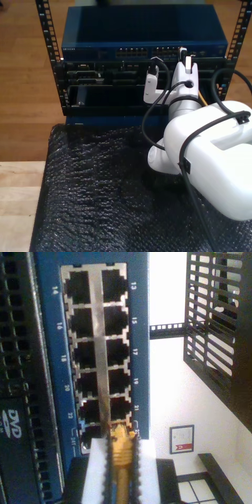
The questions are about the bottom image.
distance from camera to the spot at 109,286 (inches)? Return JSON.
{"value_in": 5.1}
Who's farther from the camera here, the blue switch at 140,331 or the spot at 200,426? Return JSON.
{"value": "spot at 200,426"}
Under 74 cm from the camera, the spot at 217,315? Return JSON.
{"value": true}
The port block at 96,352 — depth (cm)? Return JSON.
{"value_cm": 13.8}
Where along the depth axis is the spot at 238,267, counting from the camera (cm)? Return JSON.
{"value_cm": 35.4}
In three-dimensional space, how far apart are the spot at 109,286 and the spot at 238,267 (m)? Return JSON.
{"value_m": 0.272}
